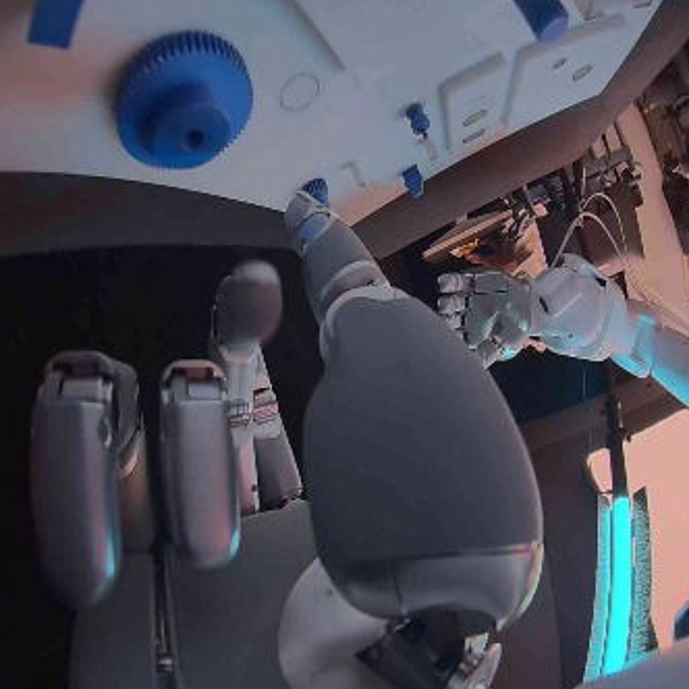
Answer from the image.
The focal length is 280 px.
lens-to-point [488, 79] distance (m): 0.156
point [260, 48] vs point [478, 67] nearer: point [260, 48]
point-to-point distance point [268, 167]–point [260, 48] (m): 0.089
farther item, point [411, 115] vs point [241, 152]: point [411, 115]
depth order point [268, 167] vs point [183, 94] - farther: point [268, 167]
